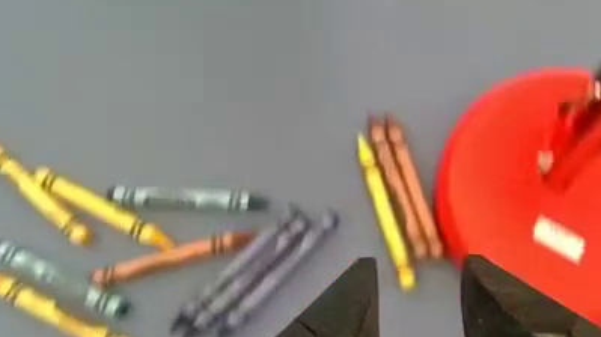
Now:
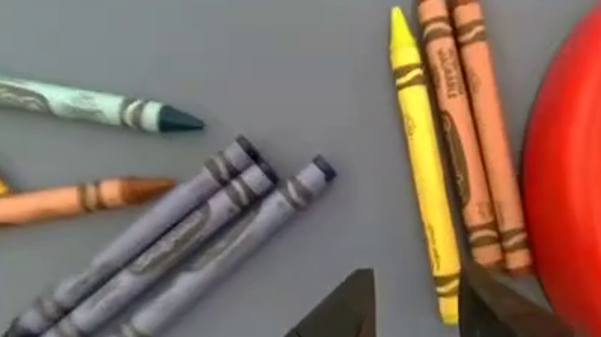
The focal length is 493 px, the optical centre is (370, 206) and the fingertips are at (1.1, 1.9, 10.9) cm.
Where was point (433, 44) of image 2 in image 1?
[380, 152]
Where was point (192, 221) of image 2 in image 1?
[268, 251]
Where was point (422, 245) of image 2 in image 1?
[387, 251]
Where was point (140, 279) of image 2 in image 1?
[243, 284]
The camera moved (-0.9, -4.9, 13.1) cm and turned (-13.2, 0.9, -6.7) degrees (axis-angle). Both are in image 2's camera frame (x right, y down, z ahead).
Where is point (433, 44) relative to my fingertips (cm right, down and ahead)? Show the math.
Match in image 1: (380, 152)
Lens distortion: small
With the camera's turn undone = (380, 152) rotated by (13.2, -0.9, 6.7) degrees = (386, 33)
Shift in x = 386 - 433 = -47 px
Pixels from centre = 386 - 370 = 16 px
Depth = (focal length * move right - pixels from centre * move ahead) / shift = (493 * (-0.9) - 16 * 13.1) / (-47) = (-443.7 - 209.6) / (-47) = -653.3 / (-47) = 13.9 cm
Right of the camera = (x - centre x) * depth / focal length = (433 - 370) * 13.9 / 493 = 1.8 cm
Down from the camera = (y - centre y) * depth / focal length = (44 - 206) * 13.9 / 493 = -4.6 cm
From the fingertips = (right, down, depth) - fingertips = (1.8, -4.6, 13.9) - (1.1, 1.9, 10.9) = (0.7, -6.5, 3.0) cm
Would the fingertips close on that exact spot? no
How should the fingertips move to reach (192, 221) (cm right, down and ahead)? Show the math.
Match in image 1: (268, 251)
Lens distortion: small
With the camera's turn undone = (268, 251) rotated by (13.2, -0.9, 6.7) degrees = (261, 124)
Shift in y = 124 - 221 = -97 px
Pixels from centre = 124 - 206 = -82 px
Depth = (focal length * move down - pixels from centre * move ahead) / shift = (493 * (-4.9) - (-82) * 13.1) / (-97) = (-2415.7 - (-1074.2)) / (-97) = -1341.5 / (-97) = 13.8 cm
Right of the camera = (x - centre x) * depth / focal length = (192 - 370) * 13.8 / 493 = -5.0 cm
Down from the camera = (y - centre y) * depth / focal length = (221 - 206) * 13.8 / 493 = 0.4 cm
From the fingertips = (right, down, depth) - fingertips = (-5.0, 0.4, 13.8) - (1.1, 1.9, 10.9) = (-6.1, -1.5, 2.9) cm
Would the fingertips close on that exact spot? no
